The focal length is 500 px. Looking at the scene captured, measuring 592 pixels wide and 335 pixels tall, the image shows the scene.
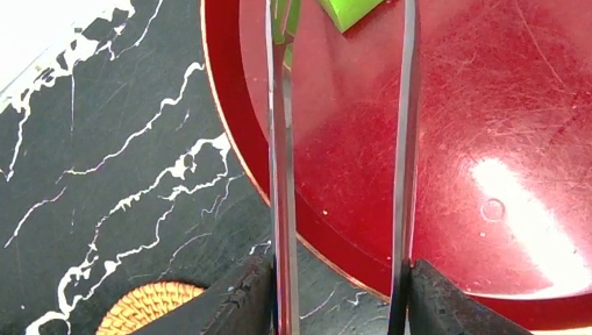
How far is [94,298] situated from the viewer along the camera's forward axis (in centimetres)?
29.1

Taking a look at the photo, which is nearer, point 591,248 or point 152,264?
point 591,248

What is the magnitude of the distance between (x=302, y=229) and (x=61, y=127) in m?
0.155

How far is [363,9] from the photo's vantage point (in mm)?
245

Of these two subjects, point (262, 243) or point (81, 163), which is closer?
point (262, 243)

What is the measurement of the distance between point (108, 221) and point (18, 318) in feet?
0.275

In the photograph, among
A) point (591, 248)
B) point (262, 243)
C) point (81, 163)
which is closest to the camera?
point (591, 248)

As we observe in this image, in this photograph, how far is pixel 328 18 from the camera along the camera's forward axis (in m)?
0.259

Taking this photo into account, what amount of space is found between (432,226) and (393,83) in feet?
0.240

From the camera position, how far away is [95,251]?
11.48 inches

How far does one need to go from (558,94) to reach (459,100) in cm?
4.6

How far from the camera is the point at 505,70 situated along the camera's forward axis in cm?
23.7

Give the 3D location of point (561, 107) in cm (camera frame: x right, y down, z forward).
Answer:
(12.6, -2.9, 23.0)

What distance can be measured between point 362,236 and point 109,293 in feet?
0.485

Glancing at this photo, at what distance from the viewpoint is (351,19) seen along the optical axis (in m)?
0.247

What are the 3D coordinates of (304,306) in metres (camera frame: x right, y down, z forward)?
(0.005, 0.073, 0.262)

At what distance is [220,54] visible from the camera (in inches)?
9.97

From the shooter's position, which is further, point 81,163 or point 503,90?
point 81,163

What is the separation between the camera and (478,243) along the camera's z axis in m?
0.236

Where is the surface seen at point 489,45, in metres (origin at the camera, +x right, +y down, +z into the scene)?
(0.093, -0.059, 0.239)

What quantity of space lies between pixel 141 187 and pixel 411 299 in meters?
0.193

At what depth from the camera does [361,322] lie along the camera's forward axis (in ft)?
0.834

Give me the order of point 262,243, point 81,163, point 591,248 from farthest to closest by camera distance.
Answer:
1. point 81,163
2. point 262,243
3. point 591,248
